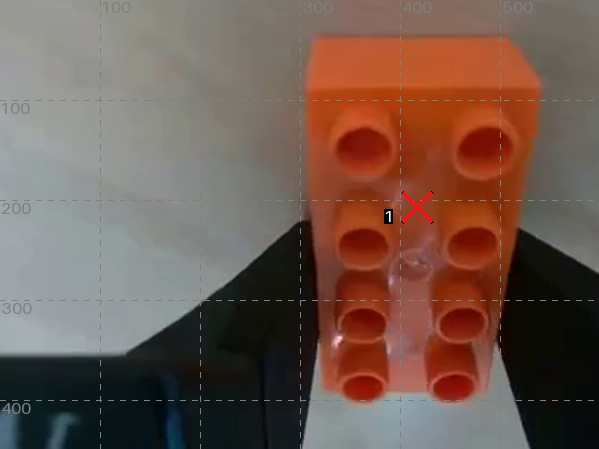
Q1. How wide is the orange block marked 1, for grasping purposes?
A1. 3.0 cm.

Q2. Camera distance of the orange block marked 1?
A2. 8.1 cm.

